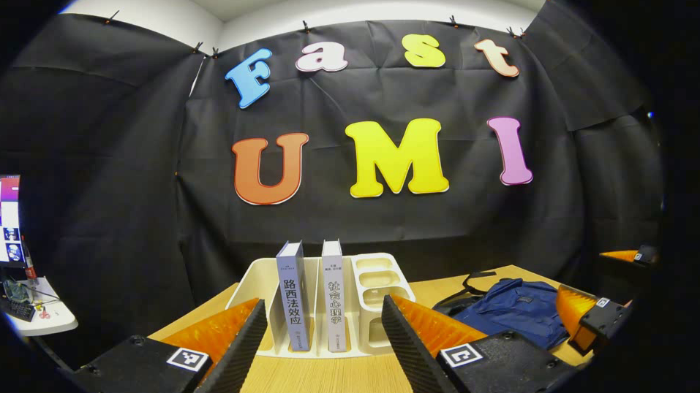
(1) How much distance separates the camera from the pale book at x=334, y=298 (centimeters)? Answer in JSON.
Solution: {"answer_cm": 34.8}
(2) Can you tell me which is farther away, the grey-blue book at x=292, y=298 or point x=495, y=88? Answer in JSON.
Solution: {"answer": "point x=495, y=88"}
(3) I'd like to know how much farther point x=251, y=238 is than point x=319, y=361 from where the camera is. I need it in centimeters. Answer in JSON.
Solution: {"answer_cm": 43.6}
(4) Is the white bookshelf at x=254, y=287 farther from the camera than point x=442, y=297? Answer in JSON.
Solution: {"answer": false}
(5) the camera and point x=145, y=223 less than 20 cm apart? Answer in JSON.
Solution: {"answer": false}
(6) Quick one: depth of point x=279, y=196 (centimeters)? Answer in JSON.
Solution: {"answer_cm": 77.3}
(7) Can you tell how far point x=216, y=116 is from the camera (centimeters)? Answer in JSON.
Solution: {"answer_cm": 80.5}
